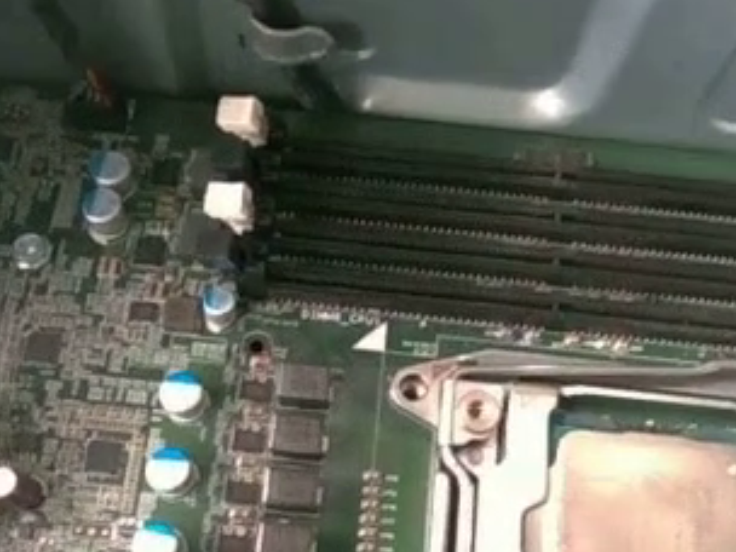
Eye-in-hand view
The z-distance from the camera to the cpu cover at pixel (468, 490) is 18 cm.
The real-world distance between the cpu cover at pixel (468, 490) and pixel (78, 214) is approximately 10 cm.
The direct distance between pixel (260, 240) and pixel (664, 463) works out to 9 cm.
